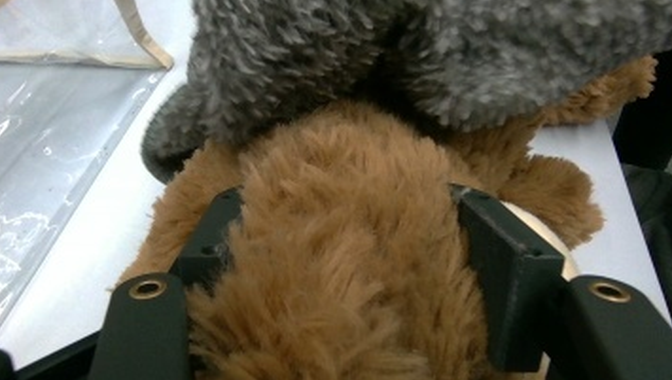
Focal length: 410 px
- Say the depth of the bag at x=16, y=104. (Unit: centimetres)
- Around 28.5 cm.
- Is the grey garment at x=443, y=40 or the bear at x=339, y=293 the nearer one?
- the bear
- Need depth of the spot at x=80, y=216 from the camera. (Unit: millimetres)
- Close to 225 mm.
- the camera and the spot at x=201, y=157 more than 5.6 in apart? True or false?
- false
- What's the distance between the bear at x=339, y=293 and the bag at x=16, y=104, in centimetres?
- Just about 32.6 cm.
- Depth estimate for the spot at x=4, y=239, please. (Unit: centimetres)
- The depth is 21.8 cm.
